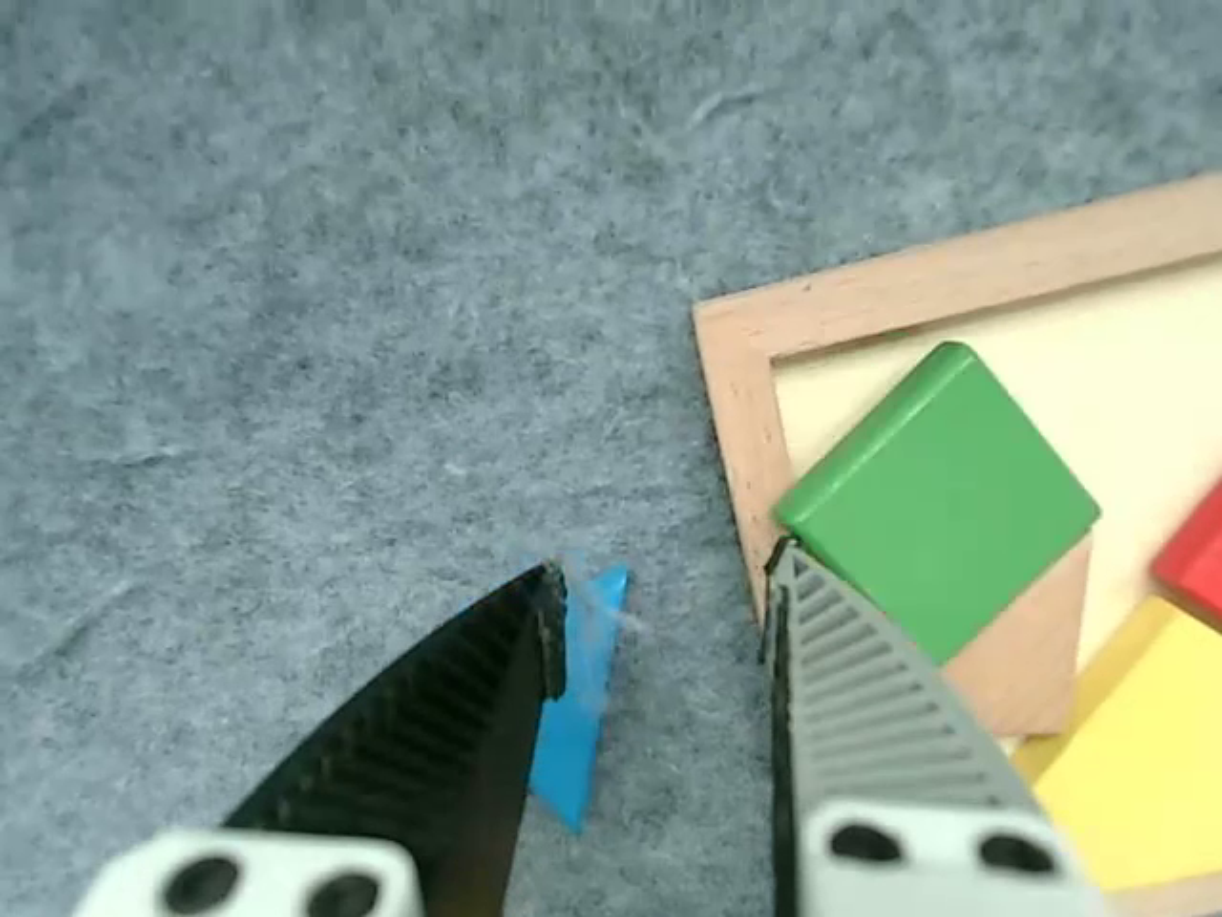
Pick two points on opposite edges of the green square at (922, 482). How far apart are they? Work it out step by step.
True span ≈ 3.5 cm
Edge pixels: (861, 420), (1024, 587)
Span in pixels = √((1024 − 861)² + (587 − 420)²) = 233 px
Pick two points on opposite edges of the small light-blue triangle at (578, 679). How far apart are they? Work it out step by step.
True span ≈ 4.0 cm
Edge pixels: (555, 810), (597, 575)
Span in pixels = √((597 − 555)² + (810 − 575)²) = 239 px
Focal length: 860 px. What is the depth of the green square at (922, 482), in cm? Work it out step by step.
Distance from the camera = focal length × true span / span in pixels = 860 × 3.5 / 233 = 12.9 cm
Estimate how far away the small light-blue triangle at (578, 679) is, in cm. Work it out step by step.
Distance from the camera = focal length × true span / span in pixels = 860 × 4.0 / 239 = 14.4 cm
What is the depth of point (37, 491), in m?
0.142
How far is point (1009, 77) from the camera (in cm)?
12.1
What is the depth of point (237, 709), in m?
0.151
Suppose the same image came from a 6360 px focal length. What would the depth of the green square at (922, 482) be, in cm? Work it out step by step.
Distance from the camera = focal length × true span / span in pixels = 6360 × 3.5 / 233 = 95.5 cm
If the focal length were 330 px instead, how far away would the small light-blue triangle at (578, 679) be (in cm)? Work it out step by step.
Distance from the camera = focal length × true span / span in pixels = 330 × 4.0 / 239 = 5.5 cm
